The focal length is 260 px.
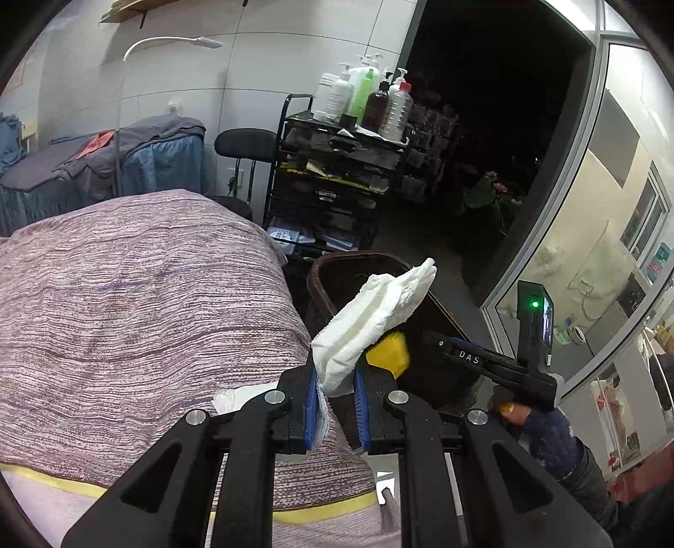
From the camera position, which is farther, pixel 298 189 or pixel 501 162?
pixel 501 162

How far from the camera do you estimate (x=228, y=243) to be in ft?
0.97

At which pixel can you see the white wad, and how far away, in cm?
(371, 321), 10.6 cm

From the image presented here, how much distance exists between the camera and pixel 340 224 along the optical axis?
30.45 inches

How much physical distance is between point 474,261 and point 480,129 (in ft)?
5.57

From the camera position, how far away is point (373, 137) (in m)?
0.59

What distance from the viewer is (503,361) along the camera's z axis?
189 millimetres

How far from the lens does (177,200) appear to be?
0.33 metres

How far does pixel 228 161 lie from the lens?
1.09 meters

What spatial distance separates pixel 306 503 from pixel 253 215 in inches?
44.09

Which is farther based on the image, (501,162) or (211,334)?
(501,162)

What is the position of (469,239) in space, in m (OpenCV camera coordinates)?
(1.130, -0.376, 2.003)

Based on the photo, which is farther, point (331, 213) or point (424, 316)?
point (331, 213)

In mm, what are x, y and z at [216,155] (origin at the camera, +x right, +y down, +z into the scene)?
(-603, -630, 1071)

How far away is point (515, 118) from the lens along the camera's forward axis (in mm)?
2028

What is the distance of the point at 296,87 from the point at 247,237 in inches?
37.44

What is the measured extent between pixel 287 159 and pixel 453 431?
2.364ft

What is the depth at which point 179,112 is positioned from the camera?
35.78 inches
